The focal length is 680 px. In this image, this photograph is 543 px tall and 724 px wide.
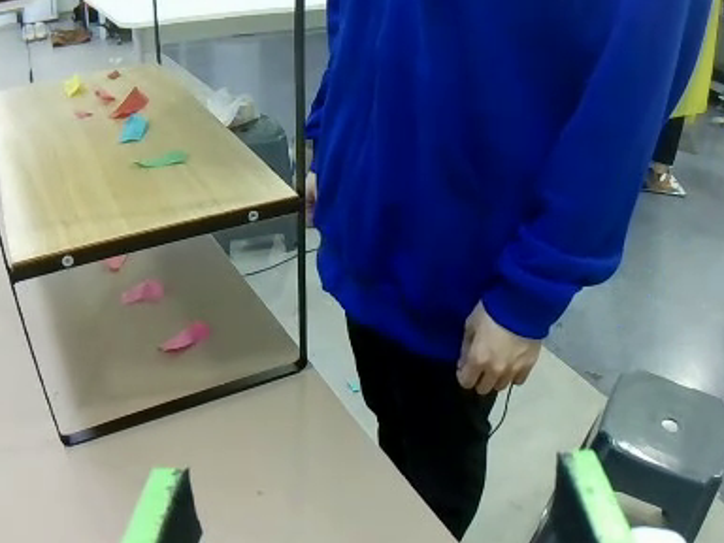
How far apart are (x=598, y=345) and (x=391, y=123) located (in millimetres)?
1445

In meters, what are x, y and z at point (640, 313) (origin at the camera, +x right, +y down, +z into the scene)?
(0.878, 0.131, 2.025)

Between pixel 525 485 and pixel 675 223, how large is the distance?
5.117ft

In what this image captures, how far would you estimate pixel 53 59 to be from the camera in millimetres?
4247

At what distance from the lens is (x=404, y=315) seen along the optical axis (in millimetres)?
753

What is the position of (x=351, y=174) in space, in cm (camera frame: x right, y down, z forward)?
(-1.1, -10.6, 73.8)

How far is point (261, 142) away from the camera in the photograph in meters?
2.28

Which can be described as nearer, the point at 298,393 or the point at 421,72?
the point at 298,393

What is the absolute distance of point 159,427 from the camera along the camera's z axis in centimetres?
49.7

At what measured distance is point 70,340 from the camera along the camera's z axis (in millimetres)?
577

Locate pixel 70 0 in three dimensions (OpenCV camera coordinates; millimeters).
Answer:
(-2585, -2427, 5363)

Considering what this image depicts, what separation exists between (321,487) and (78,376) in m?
0.23

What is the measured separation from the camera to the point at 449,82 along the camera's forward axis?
0.57 meters

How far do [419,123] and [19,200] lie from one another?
356 millimetres

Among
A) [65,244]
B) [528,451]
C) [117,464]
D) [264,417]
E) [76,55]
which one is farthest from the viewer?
[76,55]

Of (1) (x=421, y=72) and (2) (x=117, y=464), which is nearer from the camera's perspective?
(2) (x=117, y=464)

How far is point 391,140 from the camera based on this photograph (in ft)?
2.14

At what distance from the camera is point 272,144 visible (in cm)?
229.4

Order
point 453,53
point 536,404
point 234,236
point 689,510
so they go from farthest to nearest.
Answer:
point 234,236 → point 536,404 → point 689,510 → point 453,53

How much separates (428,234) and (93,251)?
34.9cm

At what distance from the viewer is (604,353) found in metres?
1.85

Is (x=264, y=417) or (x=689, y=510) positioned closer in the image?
(x=264, y=417)

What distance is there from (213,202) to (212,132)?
0.430 ft
